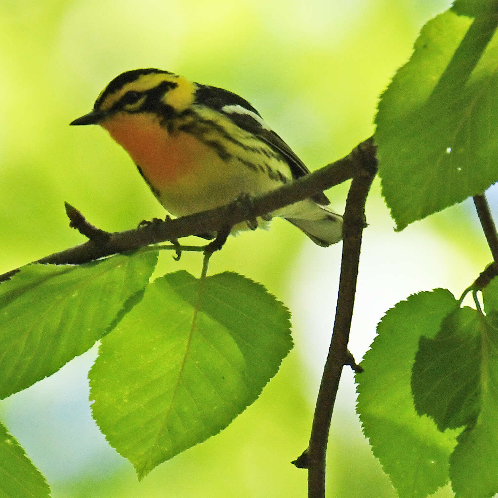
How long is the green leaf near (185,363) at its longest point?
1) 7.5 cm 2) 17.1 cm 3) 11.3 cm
1) 7.5 cm
